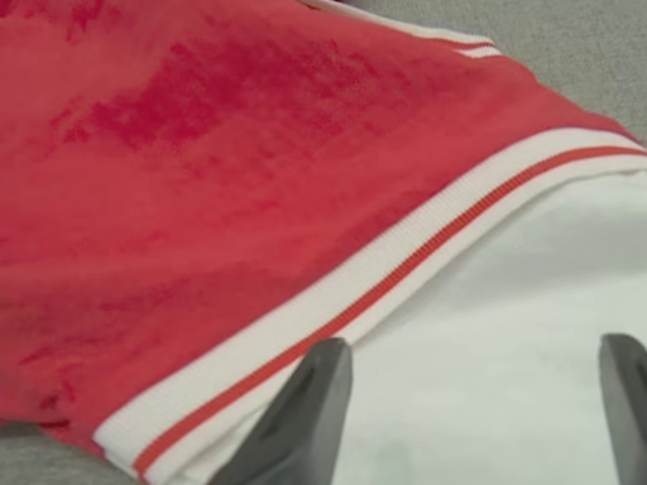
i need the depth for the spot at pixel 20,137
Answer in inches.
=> 9 inches
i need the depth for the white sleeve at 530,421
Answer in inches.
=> 5 inches
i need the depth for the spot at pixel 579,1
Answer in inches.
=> 10 inches
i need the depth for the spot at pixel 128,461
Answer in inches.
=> 5 inches
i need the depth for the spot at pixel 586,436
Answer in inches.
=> 5 inches
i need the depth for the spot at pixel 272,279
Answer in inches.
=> 6 inches
